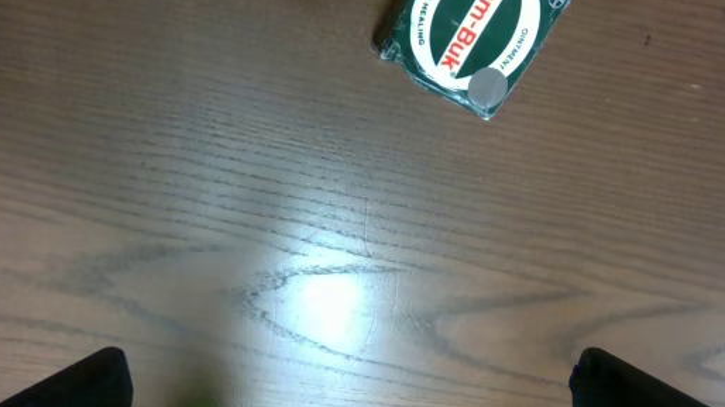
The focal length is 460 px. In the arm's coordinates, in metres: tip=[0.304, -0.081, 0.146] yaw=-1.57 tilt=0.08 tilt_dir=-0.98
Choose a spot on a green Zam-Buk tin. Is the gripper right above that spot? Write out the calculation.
Green Zam-Buk tin: pixel (471, 21)
Going straight down, the gripper lands at: (328, 156)
Offset right in the image ≈ 0.059 m
Offset up in the image ≈ 0.066 m
Image right, in the arm's axes = (cos(yaw), sin(yaw)) = (cos(-1.57), sin(-1.57)) = (0.001, -1.000)
Image up, in the arm's axes = (-sin(yaw), cos(yaw)) = (1.000, 0.001)
Move = offset right × image right + offset up × image up = 0.059 × (0.001, -1.000) + 0.066 × (1.000, 0.001) = (0.066, -0.059) m
Target = tip + move = (0.304, -0.081) + (0.066, -0.059) = (0.370, -0.140) m
Distance to move = √(0.066² + (-0.059)²) = 0.089 m
Lined up (within 0.02 m)? 0.089 ≥ 0.02, so no
